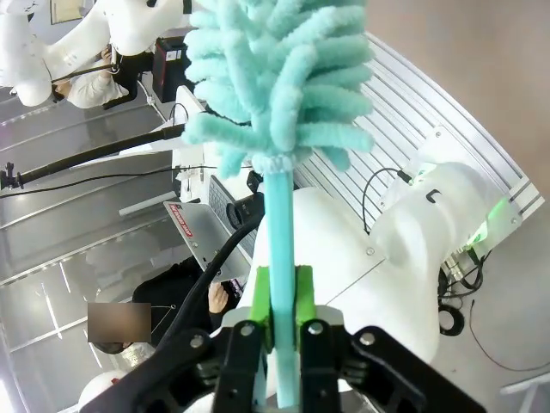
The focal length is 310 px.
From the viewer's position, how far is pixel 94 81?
231.4cm

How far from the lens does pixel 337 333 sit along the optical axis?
0.334 ft

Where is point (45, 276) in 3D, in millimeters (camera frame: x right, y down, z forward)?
(-2145, 592, 2300)

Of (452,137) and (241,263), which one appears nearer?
(452,137)

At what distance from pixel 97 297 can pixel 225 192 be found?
2190mm

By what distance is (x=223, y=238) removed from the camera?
1120 millimetres

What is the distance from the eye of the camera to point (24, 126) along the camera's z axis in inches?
121.27

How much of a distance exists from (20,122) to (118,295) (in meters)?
2.902

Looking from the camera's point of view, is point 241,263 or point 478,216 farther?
point 241,263

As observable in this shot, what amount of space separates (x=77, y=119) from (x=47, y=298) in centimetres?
244.9

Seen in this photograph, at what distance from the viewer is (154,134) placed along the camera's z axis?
0.534 metres

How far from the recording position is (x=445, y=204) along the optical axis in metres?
0.398

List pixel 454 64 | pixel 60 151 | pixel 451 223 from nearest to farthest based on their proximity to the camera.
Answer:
pixel 454 64 → pixel 451 223 → pixel 60 151

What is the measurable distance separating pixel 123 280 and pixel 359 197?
2573 millimetres

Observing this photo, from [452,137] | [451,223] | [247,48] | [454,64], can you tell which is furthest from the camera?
[452,137]

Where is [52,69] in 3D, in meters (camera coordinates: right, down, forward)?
(-0.634, -0.412, 0.656)

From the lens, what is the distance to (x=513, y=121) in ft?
0.950

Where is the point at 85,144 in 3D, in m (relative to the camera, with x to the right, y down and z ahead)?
(-2.313, -0.836, 3.250)

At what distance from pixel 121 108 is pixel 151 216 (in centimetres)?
188.8

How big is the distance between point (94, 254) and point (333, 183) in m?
2.661

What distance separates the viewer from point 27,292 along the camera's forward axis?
214.2 centimetres

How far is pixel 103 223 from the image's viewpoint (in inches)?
110.16

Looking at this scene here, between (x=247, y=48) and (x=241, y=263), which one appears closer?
(x=247, y=48)
